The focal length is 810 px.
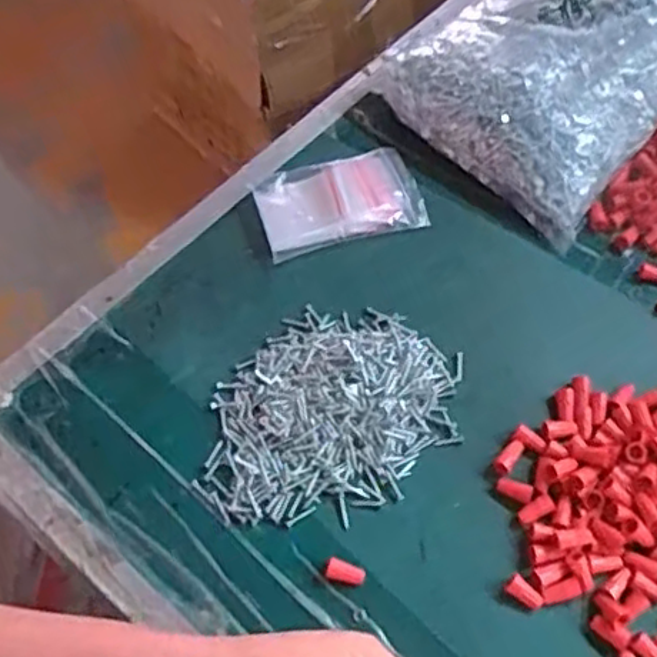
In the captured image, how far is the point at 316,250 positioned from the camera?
58.3 centimetres

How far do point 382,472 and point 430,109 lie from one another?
0.924ft

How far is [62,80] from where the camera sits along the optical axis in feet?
5.323

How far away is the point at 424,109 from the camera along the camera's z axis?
0.613 meters

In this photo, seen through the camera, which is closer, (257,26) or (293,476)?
(293,476)

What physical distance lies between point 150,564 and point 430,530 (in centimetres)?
16.7

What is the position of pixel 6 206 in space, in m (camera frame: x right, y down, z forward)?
(-0.611, -0.234, 1.590)

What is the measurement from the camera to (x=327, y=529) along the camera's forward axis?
1.614 feet

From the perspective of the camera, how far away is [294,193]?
1.969 feet

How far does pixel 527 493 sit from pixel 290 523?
147 millimetres

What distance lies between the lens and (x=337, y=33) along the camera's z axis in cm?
122.2

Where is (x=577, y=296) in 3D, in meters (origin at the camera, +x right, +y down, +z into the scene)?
(0.179, -0.023, 0.568)

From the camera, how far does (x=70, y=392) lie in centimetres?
53.5

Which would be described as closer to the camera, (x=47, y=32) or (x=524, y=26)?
(x=524, y=26)

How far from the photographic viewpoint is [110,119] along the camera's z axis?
5.241ft

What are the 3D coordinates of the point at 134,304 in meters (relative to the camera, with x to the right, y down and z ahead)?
(-0.132, -0.016, 0.568)

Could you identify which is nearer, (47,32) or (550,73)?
(550,73)

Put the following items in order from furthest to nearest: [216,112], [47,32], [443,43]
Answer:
1. [47,32]
2. [216,112]
3. [443,43]

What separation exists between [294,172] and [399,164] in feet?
0.266

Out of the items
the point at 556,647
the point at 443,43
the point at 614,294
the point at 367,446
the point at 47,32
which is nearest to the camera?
the point at 556,647

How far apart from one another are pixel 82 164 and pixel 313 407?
1.248 meters

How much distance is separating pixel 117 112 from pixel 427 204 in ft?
3.755

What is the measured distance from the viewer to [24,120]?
1625mm
